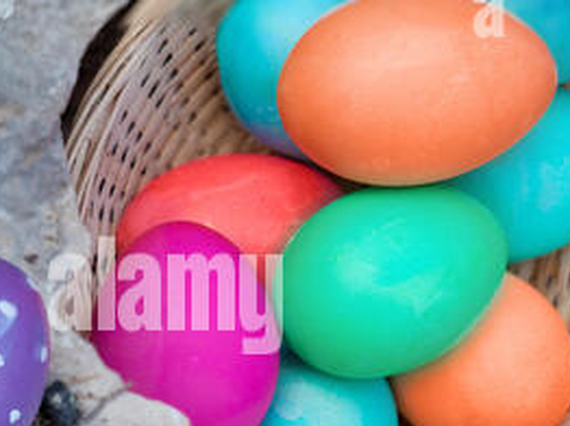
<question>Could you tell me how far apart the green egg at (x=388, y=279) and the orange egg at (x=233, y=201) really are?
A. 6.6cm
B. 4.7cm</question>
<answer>B</answer>
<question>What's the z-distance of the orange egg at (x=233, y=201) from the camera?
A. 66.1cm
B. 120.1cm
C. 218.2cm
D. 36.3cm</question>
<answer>D</answer>
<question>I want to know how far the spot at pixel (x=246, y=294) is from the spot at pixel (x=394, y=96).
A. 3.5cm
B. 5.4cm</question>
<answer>B</answer>
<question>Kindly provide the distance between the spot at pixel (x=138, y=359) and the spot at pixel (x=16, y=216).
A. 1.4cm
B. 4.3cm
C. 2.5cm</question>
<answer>B</answer>
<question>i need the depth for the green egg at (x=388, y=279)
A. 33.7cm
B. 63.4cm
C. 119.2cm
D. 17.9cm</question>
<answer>A</answer>
